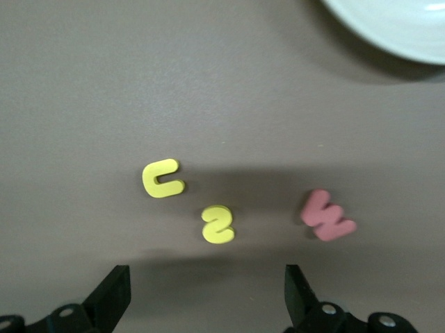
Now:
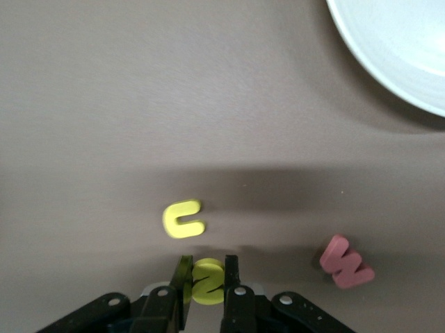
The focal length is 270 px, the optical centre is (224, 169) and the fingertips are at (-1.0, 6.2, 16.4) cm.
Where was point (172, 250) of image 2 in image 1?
[153, 211]
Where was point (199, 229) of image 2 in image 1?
[178, 187]
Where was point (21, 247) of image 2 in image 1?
out of view
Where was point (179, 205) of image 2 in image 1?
[157, 164]
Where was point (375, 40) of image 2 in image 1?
out of view
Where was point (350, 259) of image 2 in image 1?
[331, 211]
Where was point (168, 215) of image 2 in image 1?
[147, 174]
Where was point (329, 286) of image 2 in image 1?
[312, 240]
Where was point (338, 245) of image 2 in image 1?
[319, 198]
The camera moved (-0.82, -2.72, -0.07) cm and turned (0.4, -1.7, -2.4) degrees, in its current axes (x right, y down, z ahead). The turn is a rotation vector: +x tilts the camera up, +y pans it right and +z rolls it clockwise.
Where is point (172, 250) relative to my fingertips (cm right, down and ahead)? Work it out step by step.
Same point in image 1: (153, 211)
Lens distortion: small
Without the rotation = (153, 211) rotated by (-0.4, 1.7, 2.4) degrees = (160, 210)
Shift in y = 210 − 250 = -40 px
Pixels from centre = 210 − 169 = 41 px
Depth = (focal length × move down − pixels from centre × move ahead) / shift = (270 × (-2.72) − 41 × (-0.07)) / (-40) = (-734.4 − (-2.87)) / (-40) = -731.53 / (-40) = 18.3 cm
Right of the camera = (x − centre x) × depth / focal length = (172 − 224) × 18.3 / 270 = -3.5 cm
Down from the camera = (y − centre y) × depth / focal length = (250 − 169) × 18.3 / 270 = 5.5 cm
Offset = (right, down, depth) − fingertips = (-3.5, 5.5, 18.3) − (-1.0, 6.2, 16.4) = (-2.5, -0.7, 1.9) cm
Would closing now pinch that exact spot? no
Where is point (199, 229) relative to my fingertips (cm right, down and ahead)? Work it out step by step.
Same point in image 1: (178, 187)
Lens distortion: small
Without the rotation = (178, 187) rotated by (-0.4, 1.7, 2.4) degrees = (185, 187)
Shift in y = 187 − 229 = -42 px
Pixels from centre = 187 − 169 = 18 px
Depth = (focal length × move down − pixels from centre × move ahead) / shift = (270 × (-2.72) − 18 × (-0.07)) / (-42) = (-734.4 − (-1.26)) / (-42) = -733.14 / (-42) = 17.5 cm
Right of the camera = (x − centre x) × depth / focal length = (199 − 224) × 17.5 / 270 = -1.6 cm
Down from the camera = (y − centre y) × depth / focal length = (229 − 169) × 17.5 / 270 = 3.9 cm
Offset = (right, down, depth) − fingertips = (-1.6, 3.9, 17.5) − (-1.0, 6.2, 16.4) = (-0.6, -2.3, 1.1) cm
Would closing now pinch that exact spot? no
